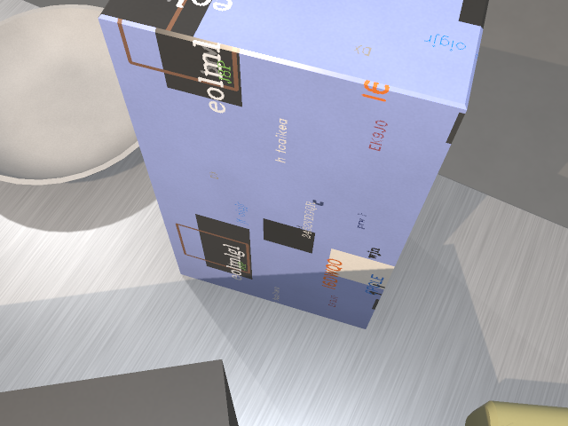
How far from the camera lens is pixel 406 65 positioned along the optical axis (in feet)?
0.467

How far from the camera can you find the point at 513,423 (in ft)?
0.738

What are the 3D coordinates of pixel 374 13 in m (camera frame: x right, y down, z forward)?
(0.022, -0.049, 0.150)

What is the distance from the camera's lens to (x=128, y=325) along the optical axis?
10.95 inches

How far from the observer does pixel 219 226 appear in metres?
0.231

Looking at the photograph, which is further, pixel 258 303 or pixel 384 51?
pixel 258 303

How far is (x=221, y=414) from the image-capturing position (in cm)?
9.7

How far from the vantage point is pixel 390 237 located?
0.198m

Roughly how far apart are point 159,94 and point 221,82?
2.2 cm

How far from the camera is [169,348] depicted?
0.274m

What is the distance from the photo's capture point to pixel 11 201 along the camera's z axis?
30.8 centimetres

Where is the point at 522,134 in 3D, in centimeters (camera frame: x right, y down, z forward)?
(49.1, -16.2, 124.8)

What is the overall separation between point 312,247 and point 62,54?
0.214m

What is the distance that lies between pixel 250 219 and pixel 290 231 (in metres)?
0.015

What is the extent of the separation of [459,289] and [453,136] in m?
0.160

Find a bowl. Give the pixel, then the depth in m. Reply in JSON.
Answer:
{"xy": [59, 98], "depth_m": 0.335}

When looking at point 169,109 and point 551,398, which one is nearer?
point 169,109

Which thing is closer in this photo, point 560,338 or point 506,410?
point 506,410
